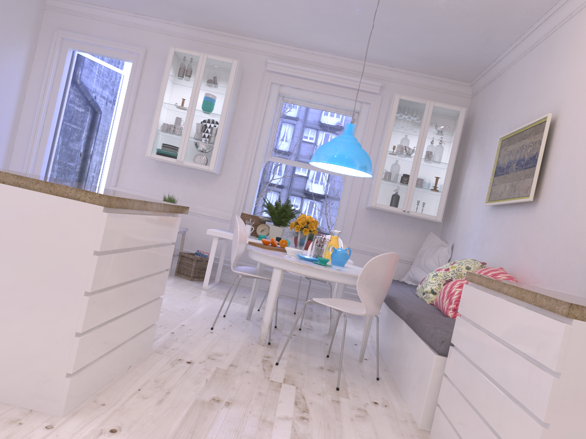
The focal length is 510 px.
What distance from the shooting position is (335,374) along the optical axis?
3227 millimetres

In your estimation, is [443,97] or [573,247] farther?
[443,97]

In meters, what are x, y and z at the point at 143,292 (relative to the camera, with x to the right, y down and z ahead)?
(-0.74, 0.36, 2.52)

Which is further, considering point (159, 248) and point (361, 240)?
point (361, 240)

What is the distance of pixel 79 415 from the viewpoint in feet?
6.31

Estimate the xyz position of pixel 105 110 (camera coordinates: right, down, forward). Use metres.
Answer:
(-2.63, -1.52, 7.10)

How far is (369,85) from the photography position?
6.02m

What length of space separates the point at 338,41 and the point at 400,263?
2.65 metres

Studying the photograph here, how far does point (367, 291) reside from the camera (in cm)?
303

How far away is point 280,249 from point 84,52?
13.6 ft

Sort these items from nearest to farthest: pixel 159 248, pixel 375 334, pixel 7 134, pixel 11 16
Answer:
pixel 159 248 → pixel 375 334 → pixel 11 16 → pixel 7 134

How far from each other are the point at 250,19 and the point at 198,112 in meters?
1.17

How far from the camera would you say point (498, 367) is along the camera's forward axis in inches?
75.5

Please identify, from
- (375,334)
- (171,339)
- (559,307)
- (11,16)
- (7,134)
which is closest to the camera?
(559,307)

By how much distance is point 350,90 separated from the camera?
6.10 meters

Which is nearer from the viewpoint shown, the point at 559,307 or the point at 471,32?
the point at 559,307

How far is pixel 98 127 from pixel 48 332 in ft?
18.8

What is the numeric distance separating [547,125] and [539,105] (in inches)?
18.0

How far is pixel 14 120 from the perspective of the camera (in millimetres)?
6177

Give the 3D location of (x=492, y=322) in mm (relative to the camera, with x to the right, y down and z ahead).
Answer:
(816, 423, 2076)

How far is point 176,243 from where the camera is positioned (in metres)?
6.18

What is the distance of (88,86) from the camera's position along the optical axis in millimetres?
6792

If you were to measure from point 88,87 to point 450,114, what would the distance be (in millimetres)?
4667
